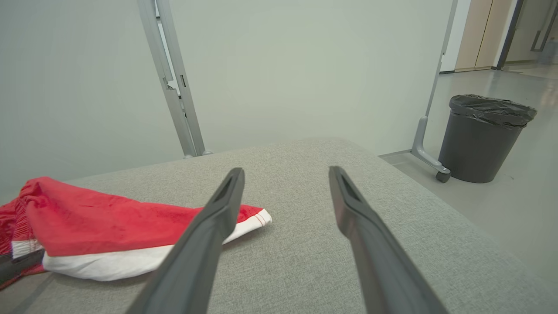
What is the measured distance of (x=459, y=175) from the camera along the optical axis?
37.61 inches

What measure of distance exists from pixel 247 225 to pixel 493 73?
13.579 ft

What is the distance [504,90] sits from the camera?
216.6 centimetres

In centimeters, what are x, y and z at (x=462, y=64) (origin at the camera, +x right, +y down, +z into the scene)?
(250.0, -125.5, 285.8)

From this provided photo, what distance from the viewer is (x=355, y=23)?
2.345ft

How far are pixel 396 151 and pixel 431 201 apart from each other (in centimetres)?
79.1

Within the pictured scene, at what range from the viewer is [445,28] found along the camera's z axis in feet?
2.626

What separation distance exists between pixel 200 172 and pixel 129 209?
15.7 cm

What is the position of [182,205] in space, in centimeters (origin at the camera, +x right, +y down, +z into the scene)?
(-14.3, 7.3, 31.5)

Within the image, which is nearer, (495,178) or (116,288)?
(116,288)

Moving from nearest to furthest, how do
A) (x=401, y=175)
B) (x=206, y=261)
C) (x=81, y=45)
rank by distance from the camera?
(x=206, y=261) → (x=401, y=175) → (x=81, y=45)

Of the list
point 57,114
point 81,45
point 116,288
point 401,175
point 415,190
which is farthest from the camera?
point 57,114

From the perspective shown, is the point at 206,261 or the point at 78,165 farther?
the point at 78,165

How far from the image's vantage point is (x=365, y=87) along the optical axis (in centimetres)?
83.3

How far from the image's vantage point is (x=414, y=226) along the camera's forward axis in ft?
0.893

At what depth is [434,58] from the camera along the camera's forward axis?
0.848 metres

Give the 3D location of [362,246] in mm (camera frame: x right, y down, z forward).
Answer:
(27, 30, 70)

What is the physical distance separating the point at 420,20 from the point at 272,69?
0.575 m

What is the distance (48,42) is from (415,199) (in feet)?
2.991

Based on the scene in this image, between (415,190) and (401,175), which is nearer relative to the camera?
(415,190)

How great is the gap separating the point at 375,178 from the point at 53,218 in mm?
440

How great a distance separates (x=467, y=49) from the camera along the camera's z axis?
2.768 m

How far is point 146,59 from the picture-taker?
606 millimetres
